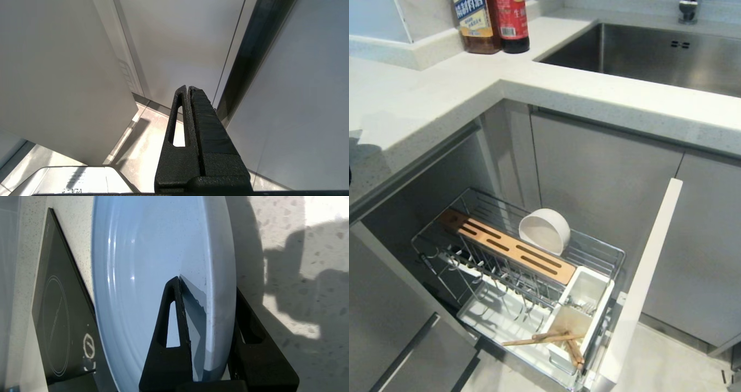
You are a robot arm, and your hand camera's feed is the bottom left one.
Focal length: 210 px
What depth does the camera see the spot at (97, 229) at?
22 centimetres
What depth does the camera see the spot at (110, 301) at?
23 centimetres
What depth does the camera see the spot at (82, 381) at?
31 centimetres
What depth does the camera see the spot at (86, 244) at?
31 centimetres
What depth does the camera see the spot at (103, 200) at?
21 centimetres
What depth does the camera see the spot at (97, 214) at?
21 centimetres
